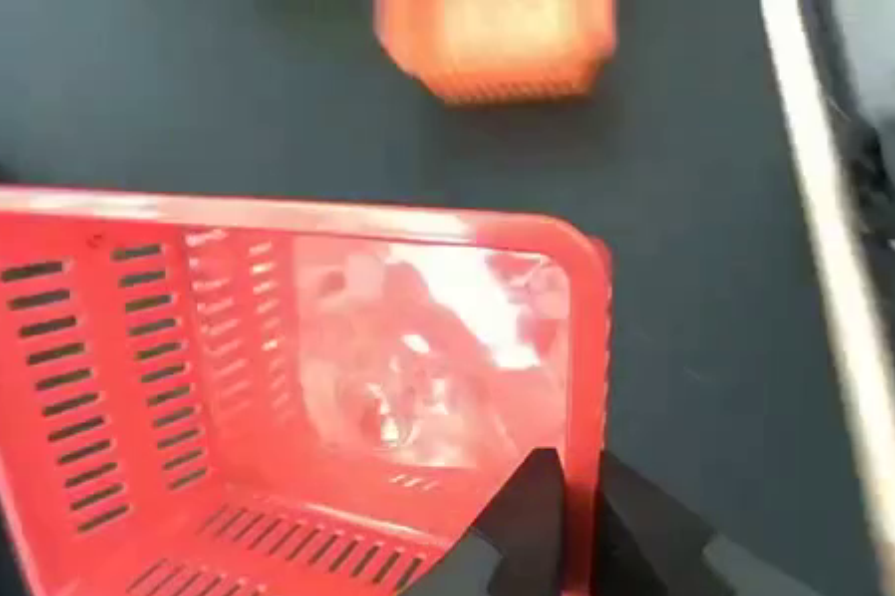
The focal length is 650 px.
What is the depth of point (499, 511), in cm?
8.0
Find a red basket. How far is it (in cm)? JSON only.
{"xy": [272, 377], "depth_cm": 19.0}
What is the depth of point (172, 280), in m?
0.18
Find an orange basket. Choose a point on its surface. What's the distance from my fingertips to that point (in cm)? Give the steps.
Where the fingertips would meet: pixel (573, 477), depth ≈ 11.0 cm
Orange basket: pixel (493, 50), depth ≈ 32.5 cm
Forward = object depth − fingertip depth = 32.5 − 11.0 = 21.5 cm
Right of the fingertips ≈ -2.0 cm
Down from the fingertips ≈ -17.8 cm
Distance = √(forward² + right² + down²) = √(21.5² + (-2.0)² + (-17.8)²) = 28.0 cm
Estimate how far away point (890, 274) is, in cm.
33.0
